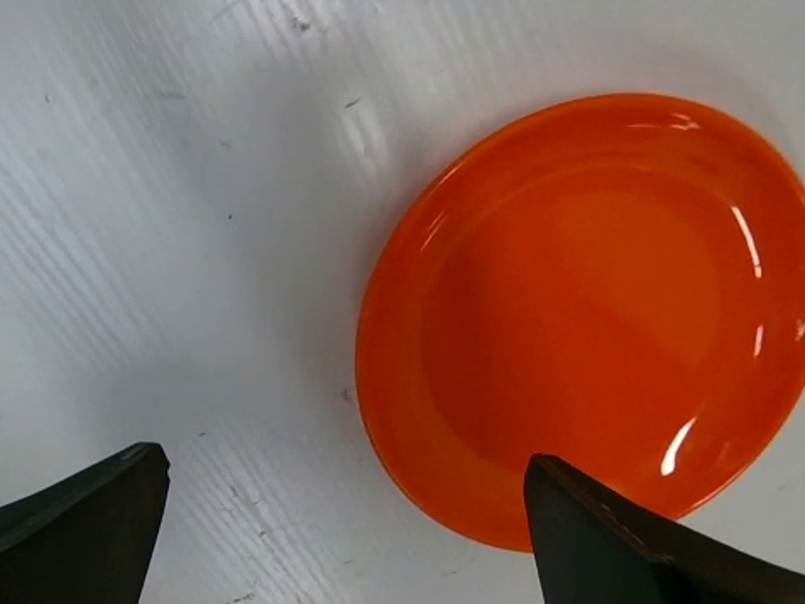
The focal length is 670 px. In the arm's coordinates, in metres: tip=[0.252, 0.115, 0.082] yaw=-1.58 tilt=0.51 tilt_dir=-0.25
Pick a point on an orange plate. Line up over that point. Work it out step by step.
Orange plate: at (599, 293)
Where the gripper would land: (321, 358)
Error right in the picture: about 0.089 m
Error up in the picture: about 0.021 m
Picture right, in the arm's axes = (cos(yaw), sin(yaw)) = (cos(-1.58), sin(-1.58)) = (-0.009, -1.000)
Picture up, in the arm's axes = (-sin(yaw), cos(yaw)) = (1.000, -0.009)
Move = error right * picture right + error up * picture up = 0.089 * (-0.009, -1.000) + 0.021 * (1.000, -0.009) = (0.020, -0.089) m
Target = tip + move = (0.252, 0.115) + (0.020, -0.089) = (0.272, 0.026) m
Length of the move = sqrt(0.020^2 + (-0.089)^2) = 0.091 m
Lined up before the move (within 0.02 m)? 0.091 >= 0.02, so no
